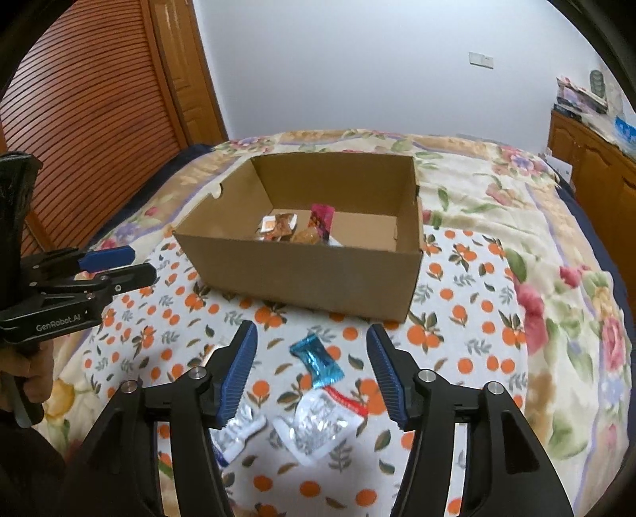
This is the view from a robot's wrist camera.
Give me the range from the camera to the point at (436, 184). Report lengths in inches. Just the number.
21.7
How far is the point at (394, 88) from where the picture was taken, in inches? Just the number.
48.1
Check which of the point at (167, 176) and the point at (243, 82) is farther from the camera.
point at (243, 82)
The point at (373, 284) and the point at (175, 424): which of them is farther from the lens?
point at (373, 284)
